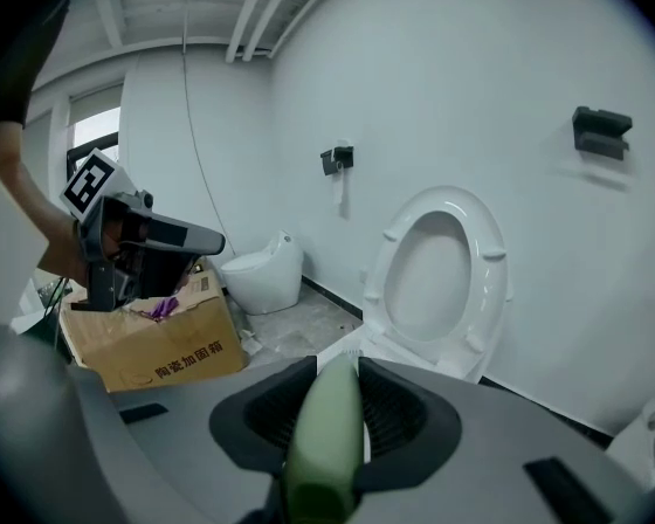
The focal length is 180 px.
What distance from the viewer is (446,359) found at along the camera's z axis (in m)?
0.33

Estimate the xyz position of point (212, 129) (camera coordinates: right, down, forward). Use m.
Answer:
(-1.136, -1.301, 1.357)

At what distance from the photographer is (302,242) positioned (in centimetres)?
166.8

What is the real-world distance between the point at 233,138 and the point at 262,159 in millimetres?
370

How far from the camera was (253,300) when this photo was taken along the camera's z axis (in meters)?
1.33

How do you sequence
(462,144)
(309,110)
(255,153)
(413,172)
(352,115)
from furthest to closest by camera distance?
(255,153) → (309,110) → (352,115) → (413,172) → (462,144)

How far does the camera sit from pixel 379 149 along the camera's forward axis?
0.77 metres

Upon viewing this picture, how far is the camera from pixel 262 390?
6.1 cm

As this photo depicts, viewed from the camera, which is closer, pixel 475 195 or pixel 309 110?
pixel 475 195

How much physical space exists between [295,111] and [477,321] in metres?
1.77

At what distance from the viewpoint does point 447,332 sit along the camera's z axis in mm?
326

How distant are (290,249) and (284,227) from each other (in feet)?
2.19

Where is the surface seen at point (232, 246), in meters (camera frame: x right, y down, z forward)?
(-0.992, -0.171, 1.741)

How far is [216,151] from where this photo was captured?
1.45 meters

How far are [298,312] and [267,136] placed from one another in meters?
1.82

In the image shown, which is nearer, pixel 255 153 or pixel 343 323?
pixel 343 323

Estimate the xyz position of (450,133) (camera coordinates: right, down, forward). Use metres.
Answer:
(0.447, -0.486, 0.492)

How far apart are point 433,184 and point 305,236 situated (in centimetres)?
115.9

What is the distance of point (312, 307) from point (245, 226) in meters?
1.10

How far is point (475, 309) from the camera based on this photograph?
0.899 ft

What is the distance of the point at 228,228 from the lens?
1682 millimetres

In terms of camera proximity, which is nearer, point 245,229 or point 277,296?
point 277,296

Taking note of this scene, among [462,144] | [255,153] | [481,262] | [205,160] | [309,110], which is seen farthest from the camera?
[255,153]
